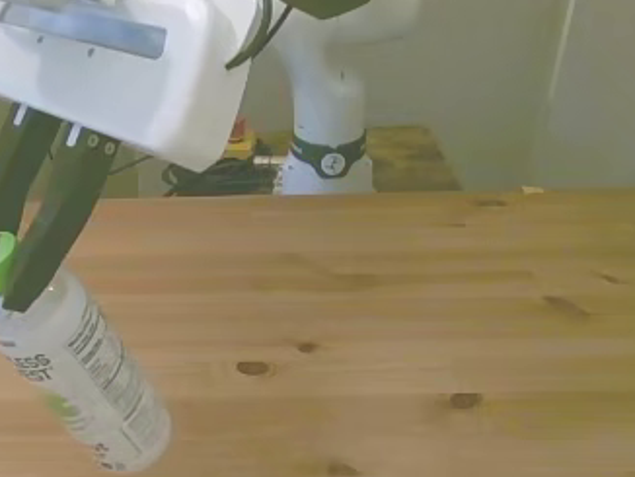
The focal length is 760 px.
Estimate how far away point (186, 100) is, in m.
0.327
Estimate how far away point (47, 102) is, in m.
0.387
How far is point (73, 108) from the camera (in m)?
0.373
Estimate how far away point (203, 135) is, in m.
0.338
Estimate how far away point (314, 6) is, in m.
0.467
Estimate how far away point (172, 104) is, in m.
0.331
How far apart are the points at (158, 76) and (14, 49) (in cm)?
11.5
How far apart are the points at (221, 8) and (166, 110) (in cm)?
5.1
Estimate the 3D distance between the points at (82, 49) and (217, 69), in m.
0.082
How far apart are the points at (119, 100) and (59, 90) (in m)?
0.046
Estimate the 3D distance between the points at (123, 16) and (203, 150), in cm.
8.3
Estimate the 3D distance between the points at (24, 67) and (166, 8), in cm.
9.9
